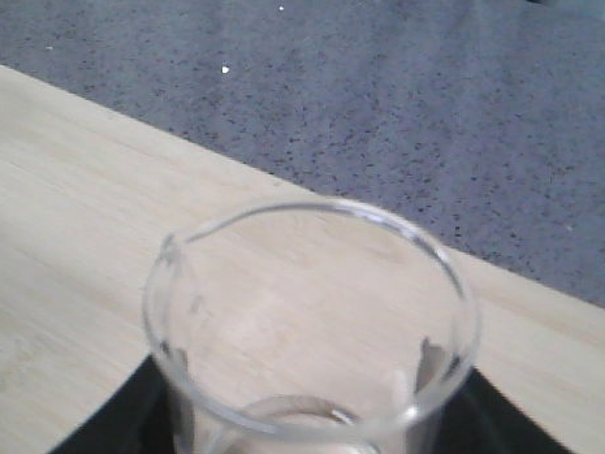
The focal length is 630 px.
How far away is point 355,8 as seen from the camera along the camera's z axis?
420 millimetres

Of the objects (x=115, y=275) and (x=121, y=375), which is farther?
(x=115, y=275)

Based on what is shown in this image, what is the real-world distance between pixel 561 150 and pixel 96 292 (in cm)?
21.6

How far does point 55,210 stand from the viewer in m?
0.20

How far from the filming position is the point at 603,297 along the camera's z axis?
0.21 meters

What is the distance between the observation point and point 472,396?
3.69 inches

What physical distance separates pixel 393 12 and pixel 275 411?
1.130ft

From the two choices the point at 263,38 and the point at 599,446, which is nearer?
the point at 599,446

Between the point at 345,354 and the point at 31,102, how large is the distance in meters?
0.19

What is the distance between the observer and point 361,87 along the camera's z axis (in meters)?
0.33

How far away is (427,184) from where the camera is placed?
0.26 m

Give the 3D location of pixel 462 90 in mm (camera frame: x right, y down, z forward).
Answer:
(84, -72, 333)

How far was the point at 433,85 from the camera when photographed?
335 mm

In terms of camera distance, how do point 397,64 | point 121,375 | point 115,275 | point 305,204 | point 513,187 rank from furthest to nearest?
point 397,64, point 513,187, point 115,275, point 121,375, point 305,204

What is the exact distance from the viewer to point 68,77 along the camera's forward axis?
312 mm

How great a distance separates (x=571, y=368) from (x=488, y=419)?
0.09m

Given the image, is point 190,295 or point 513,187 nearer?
point 190,295

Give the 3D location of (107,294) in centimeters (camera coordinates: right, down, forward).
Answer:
(-5.3, 1.8, 17.5)

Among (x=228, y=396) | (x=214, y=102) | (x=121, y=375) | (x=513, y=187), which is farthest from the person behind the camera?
(x=214, y=102)

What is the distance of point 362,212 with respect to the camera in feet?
0.35

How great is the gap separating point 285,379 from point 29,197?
0.12 metres

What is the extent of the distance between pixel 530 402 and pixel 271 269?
81 mm

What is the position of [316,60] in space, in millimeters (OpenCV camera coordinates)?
(8, -92, 350)
